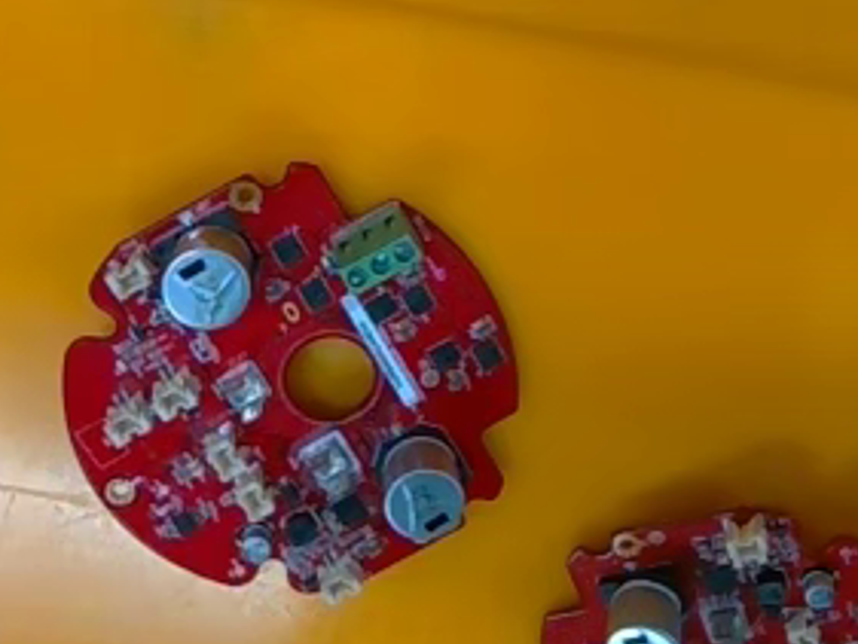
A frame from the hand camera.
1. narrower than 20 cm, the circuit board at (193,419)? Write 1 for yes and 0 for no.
1
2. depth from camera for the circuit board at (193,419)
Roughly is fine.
25 cm.
